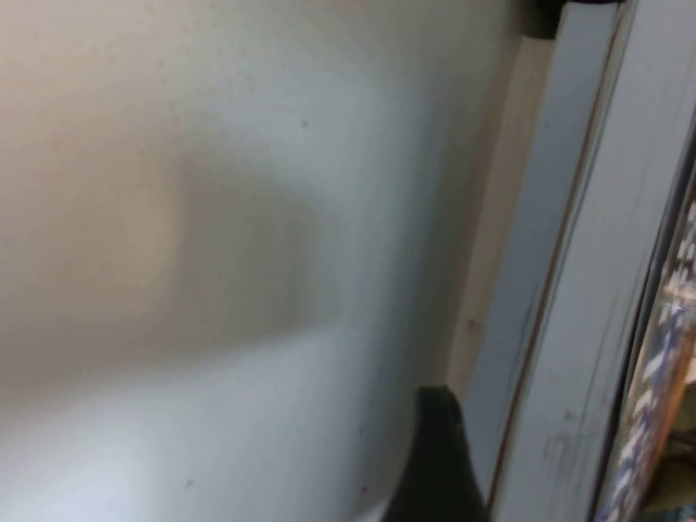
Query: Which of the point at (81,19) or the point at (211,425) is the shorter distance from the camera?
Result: point at (81,19)
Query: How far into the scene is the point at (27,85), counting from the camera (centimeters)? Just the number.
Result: 8.9
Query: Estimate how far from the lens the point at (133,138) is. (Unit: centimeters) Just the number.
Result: 10.5
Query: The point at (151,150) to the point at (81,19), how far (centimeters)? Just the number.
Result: 2.2
